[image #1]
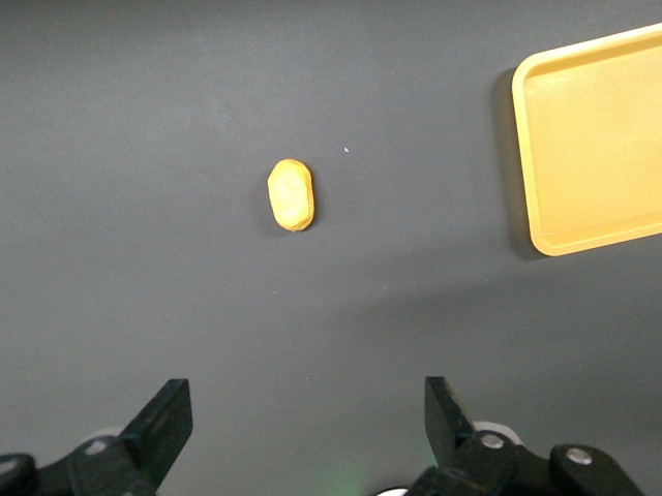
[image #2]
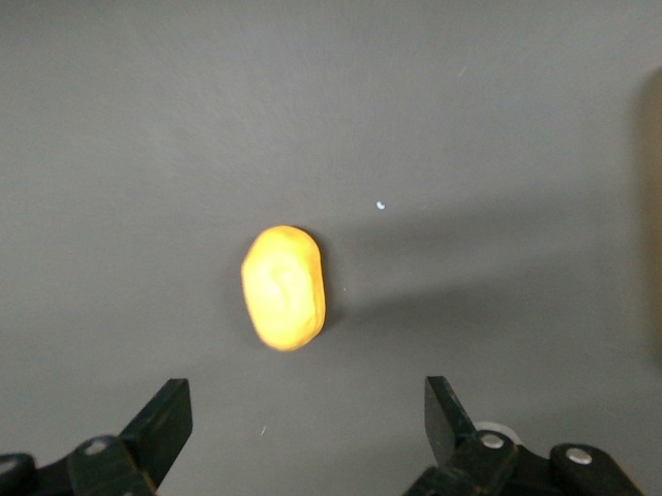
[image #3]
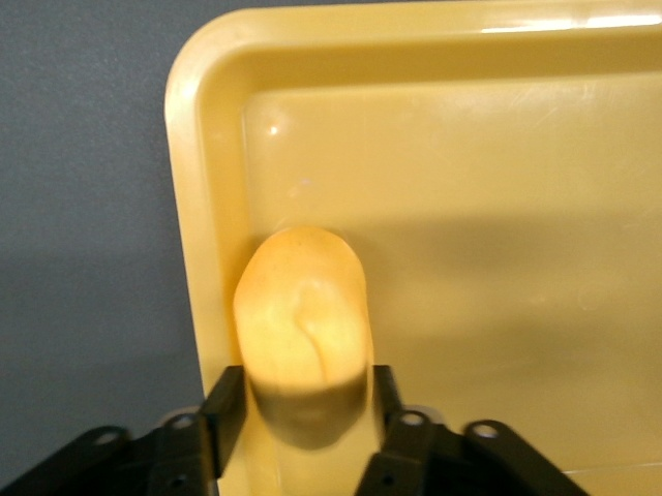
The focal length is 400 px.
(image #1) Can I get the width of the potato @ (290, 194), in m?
0.057 metres.

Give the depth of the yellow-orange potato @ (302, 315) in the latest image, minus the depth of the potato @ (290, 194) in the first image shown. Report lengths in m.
-0.357 metres.

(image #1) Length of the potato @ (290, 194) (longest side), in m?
0.091 metres.

